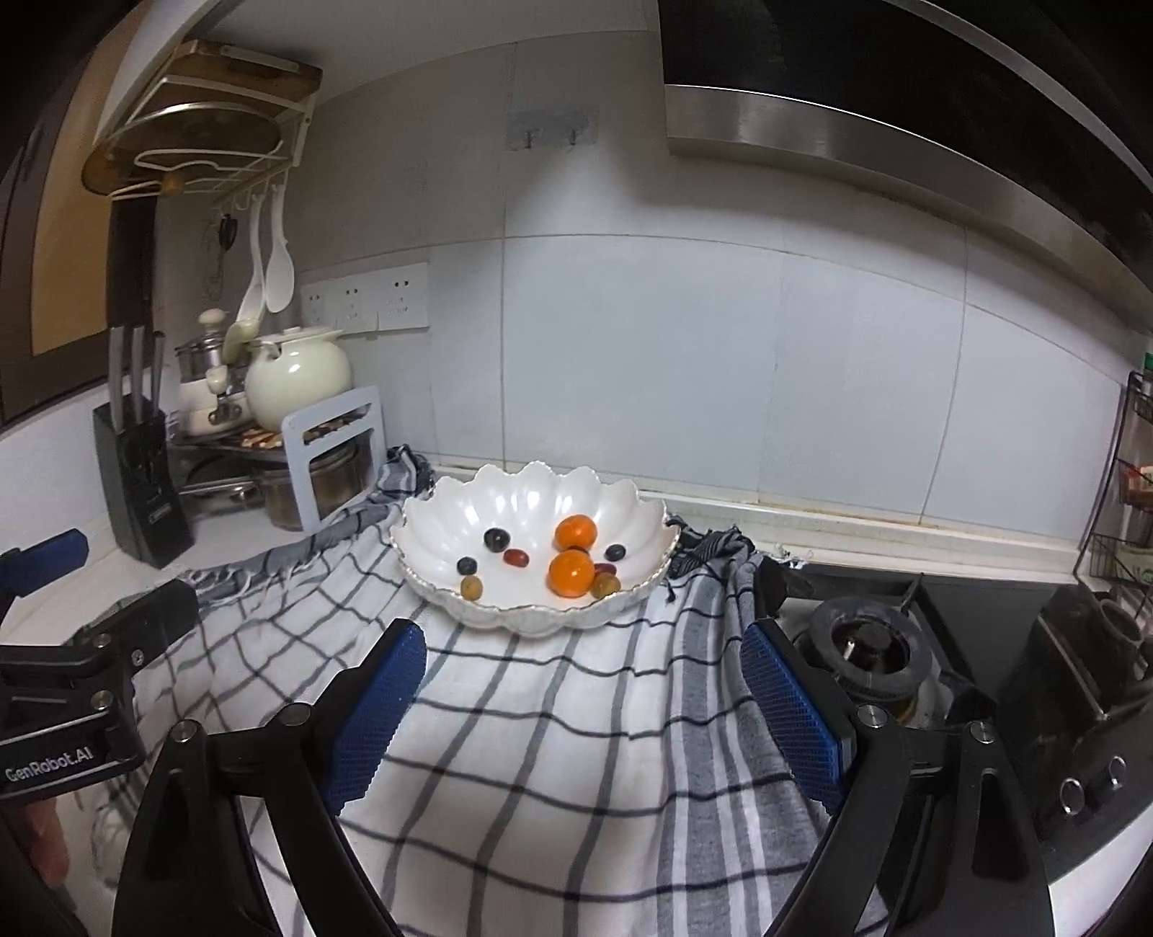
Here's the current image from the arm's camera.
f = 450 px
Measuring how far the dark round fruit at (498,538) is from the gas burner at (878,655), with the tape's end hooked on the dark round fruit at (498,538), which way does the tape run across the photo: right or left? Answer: right
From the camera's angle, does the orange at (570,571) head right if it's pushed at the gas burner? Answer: yes
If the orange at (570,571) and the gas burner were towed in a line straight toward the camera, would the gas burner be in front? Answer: yes
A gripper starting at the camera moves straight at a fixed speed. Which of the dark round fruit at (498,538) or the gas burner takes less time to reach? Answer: the gas burner
